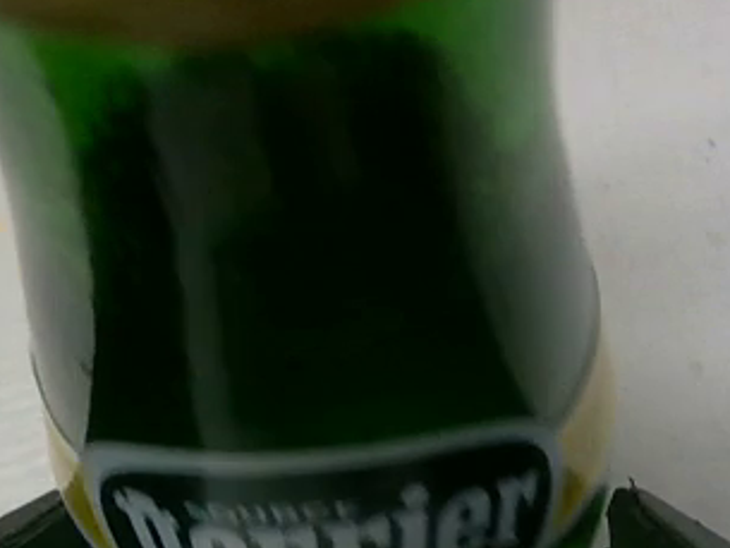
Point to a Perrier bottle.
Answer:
(329, 290)

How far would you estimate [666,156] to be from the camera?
0.224m

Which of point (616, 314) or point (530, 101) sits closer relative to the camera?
point (616, 314)

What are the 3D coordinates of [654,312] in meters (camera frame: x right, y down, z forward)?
(0.065, 0.009, 0.207)

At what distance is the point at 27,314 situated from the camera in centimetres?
20.8

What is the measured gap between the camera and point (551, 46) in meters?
0.237

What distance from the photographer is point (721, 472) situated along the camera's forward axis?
192 mm

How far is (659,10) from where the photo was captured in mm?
241

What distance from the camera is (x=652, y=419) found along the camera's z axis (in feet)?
0.646

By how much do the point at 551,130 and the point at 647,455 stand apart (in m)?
0.081

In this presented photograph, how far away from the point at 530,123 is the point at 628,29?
0.038 meters

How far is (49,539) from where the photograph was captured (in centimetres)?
11.8

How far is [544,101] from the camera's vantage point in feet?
0.754

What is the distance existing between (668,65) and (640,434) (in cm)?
9.4

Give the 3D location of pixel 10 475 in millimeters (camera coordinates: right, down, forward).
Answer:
(-74, 42, 194)

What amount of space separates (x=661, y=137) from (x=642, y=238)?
0.027m
